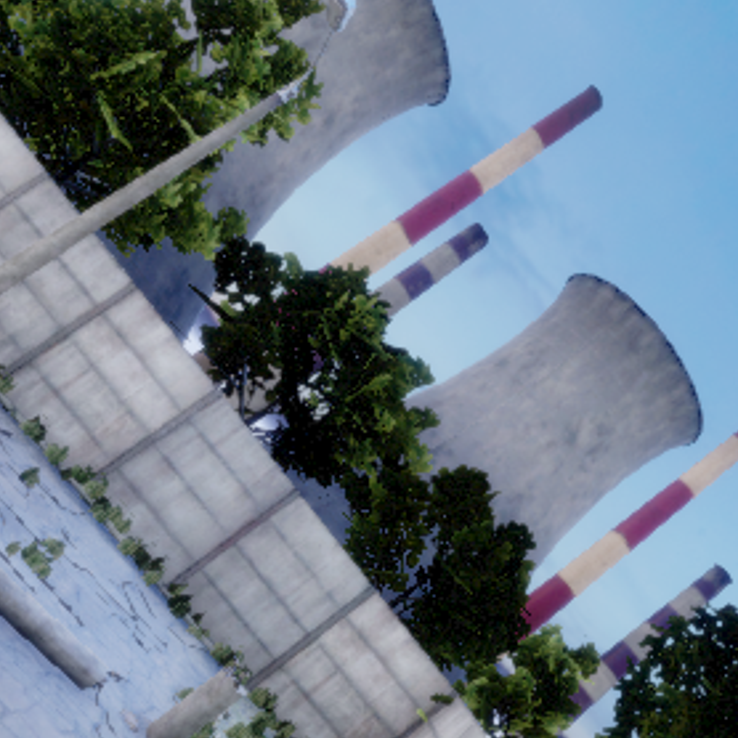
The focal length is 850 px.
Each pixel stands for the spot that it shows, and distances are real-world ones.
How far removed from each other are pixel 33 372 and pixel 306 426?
915 cm

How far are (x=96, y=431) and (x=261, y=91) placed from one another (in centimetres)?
937

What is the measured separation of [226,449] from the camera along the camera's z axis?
20.6m

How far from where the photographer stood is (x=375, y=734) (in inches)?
769

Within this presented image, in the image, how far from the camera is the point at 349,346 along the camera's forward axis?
2718cm

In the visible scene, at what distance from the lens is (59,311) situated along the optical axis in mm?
20563

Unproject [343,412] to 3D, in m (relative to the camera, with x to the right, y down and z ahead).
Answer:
(-0.59, 1.40, 24.87)

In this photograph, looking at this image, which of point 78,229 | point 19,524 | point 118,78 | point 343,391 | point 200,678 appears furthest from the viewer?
point 343,391

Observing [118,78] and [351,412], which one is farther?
[351,412]

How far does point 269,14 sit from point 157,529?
525 inches

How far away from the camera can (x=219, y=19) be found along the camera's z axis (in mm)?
23363

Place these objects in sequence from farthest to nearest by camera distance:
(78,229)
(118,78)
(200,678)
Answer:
(118,78), (78,229), (200,678)

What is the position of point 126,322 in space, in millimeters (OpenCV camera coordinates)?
(-5258, -822, 20659)

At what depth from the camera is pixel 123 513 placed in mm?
20046

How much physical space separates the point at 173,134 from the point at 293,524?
1024 cm

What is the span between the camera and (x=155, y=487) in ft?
66.4

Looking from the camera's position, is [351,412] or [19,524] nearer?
[19,524]

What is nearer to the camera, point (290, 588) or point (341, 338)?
point (290, 588)

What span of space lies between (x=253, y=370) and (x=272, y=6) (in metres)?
10.3

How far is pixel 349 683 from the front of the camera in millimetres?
19701

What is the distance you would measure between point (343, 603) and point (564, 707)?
5979 millimetres

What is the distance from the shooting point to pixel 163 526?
790 inches

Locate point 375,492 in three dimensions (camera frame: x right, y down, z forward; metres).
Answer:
(0.26, 3.49, 23.36)
